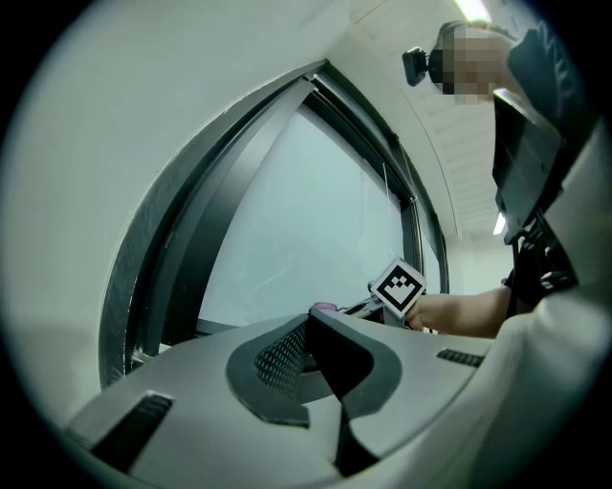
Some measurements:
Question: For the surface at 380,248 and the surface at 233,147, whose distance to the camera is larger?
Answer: The surface at 380,248.

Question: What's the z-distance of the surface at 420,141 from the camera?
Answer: Approx. 108.9 centimetres.

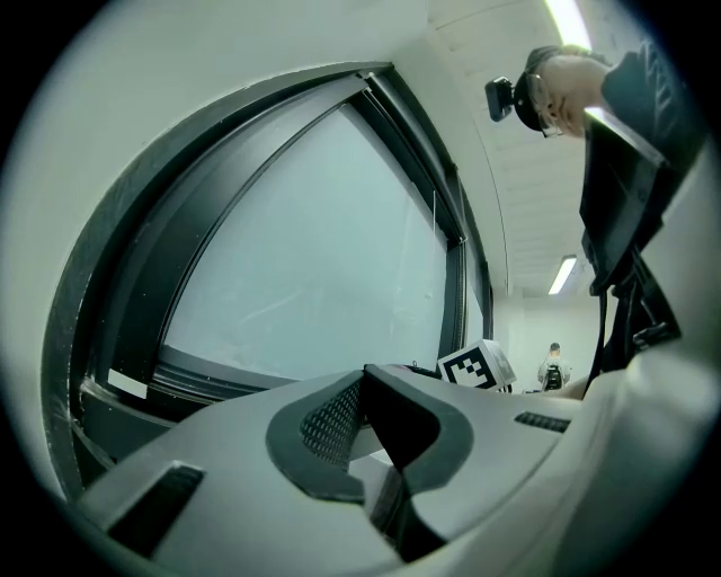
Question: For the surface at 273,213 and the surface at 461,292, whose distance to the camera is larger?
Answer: The surface at 461,292.

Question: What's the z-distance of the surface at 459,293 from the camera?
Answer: Approx. 72.6 centimetres.

